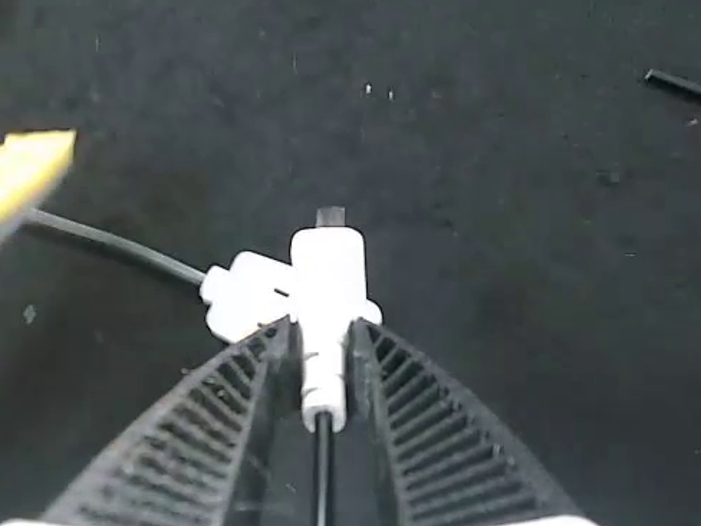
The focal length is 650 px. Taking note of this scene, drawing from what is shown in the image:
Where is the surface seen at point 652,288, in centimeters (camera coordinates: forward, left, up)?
(22.6, -10.5, -0.9)

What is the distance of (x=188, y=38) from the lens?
0.788ft

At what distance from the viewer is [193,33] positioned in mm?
241

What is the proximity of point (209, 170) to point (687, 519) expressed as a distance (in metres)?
0.197

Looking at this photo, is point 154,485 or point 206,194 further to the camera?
point 206,194

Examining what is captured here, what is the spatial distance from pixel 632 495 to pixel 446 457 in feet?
0.505

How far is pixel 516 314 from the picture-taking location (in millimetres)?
223

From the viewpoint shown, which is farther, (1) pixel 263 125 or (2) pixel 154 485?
(1) pixel 263 125

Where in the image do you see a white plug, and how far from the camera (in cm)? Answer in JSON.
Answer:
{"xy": [328, 266], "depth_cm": 12.2}

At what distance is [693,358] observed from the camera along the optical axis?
22.1cm

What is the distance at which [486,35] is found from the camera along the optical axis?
9.59 inches

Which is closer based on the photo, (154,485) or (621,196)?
(154,485)

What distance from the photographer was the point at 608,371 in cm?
22.0

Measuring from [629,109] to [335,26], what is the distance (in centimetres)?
11.3

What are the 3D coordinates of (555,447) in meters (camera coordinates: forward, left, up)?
(0.215, -0.067, -0.060)

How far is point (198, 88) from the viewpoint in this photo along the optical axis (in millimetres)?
236

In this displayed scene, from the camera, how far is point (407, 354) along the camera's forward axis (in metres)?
0.113

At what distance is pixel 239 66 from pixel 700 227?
175 mm
